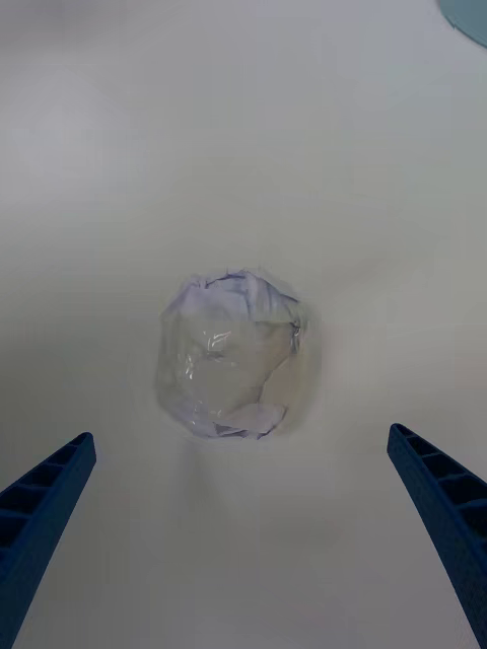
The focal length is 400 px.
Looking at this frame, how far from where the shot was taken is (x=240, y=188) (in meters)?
0.252

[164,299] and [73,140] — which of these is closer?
[164,299]

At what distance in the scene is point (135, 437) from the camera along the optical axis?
0.218 metres

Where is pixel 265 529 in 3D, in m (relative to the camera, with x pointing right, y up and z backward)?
(0.013, -0.103, -0.201)

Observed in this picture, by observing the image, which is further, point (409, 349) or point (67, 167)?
point (67, 167)

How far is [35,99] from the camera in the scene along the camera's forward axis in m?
0.283

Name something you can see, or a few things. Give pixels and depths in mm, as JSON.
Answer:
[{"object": "trash", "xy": [231, 356], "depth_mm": 157}]

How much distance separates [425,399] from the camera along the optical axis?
211 millimetres

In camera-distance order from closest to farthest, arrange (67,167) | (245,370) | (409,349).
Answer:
1. (245,370)
2. (409,349)
3. (67,167)

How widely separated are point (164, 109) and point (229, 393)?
21.6cm

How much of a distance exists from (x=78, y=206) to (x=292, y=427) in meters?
0.193

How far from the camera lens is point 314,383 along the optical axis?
218 mm

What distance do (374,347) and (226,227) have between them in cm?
11.3

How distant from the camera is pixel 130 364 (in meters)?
0.228

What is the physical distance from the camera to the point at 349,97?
10.37 inches

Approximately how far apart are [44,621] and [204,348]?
0.168 m

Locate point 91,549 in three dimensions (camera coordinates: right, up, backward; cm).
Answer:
(-7.7, -11.5, -20.5)

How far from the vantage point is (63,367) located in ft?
0.758
